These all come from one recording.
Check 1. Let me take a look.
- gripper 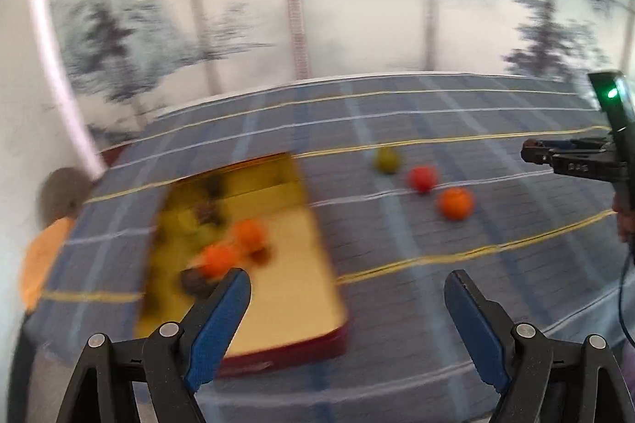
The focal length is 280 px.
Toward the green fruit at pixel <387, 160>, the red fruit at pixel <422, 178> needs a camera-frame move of 0.04 m to the left, 0.03 m up and 0.03 m forward.
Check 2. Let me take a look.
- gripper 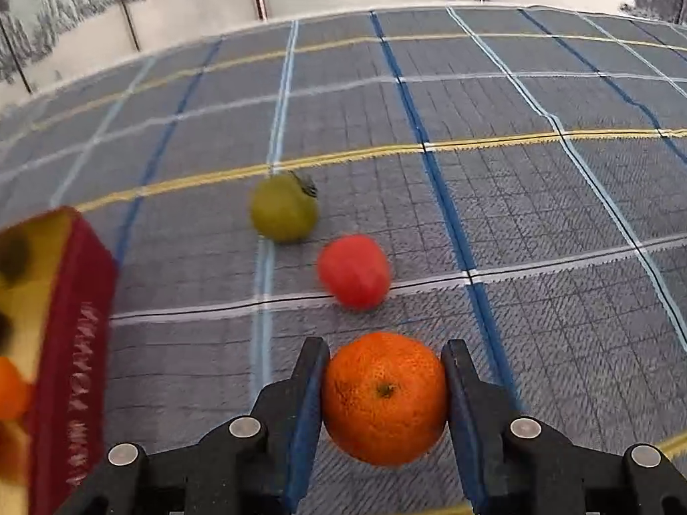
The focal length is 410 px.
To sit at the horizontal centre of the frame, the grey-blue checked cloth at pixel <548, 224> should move left.
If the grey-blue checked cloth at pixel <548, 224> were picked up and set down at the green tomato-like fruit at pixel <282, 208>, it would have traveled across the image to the left.
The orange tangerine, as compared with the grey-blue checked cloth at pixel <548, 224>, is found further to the left in the image.
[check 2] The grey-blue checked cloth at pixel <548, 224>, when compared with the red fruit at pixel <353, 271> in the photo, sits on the right.
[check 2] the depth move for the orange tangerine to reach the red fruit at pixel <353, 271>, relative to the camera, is farther
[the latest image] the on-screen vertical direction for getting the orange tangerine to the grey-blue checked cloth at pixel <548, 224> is up
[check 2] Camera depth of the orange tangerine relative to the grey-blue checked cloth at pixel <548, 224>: closer.
